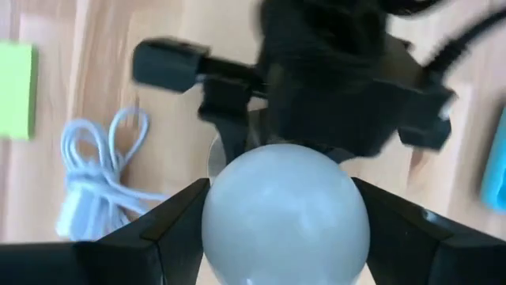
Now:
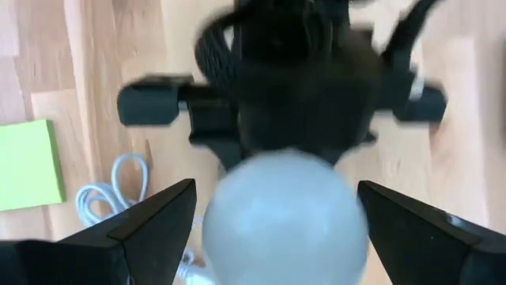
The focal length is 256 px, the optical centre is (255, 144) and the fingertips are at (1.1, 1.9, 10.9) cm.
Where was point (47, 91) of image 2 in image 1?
[40, 15]
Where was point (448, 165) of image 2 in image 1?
[420, 197]
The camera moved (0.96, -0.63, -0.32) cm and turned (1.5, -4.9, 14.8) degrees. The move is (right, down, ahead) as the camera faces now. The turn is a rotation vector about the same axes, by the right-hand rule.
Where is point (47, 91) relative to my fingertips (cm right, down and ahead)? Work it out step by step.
In image 1: (40, 15)
Lens distortion: small
Corrected for the turn = (40, 15) rotated by (-1.5, 4.9, -14.8) degrees = (54, 83)
Disparity in y = 83 - 91 = -8 px, too small to triangulate
Depth by eye ≈ 23.0 cm
Right of the camera ≈ -18.9 cm
Down from the camera ≈ -4.8 cm
From the fingertips = (right, down, depth) - fingertips = (-18.9, -4.8, 23.0) - (1.1, 1.9, 10.9) = (-20.0, -6.7, 12.1) cm
Would the fingertips close on that exact spot? no
